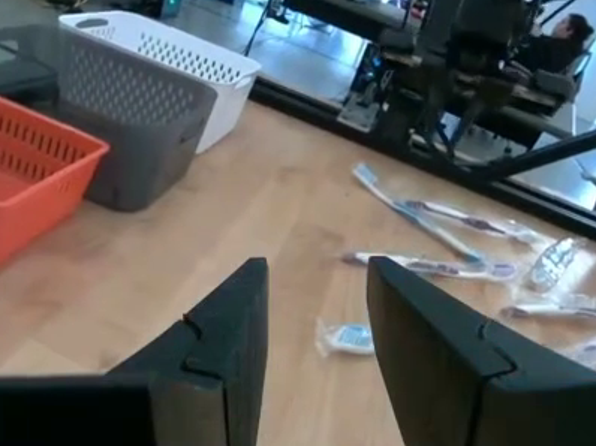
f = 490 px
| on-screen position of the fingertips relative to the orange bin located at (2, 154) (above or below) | Below. |
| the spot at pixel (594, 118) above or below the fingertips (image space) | Above. |
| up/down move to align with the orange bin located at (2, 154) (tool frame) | Down 45 mm. |
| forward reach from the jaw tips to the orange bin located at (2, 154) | 255 mm. |
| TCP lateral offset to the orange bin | Left 215 mm. |
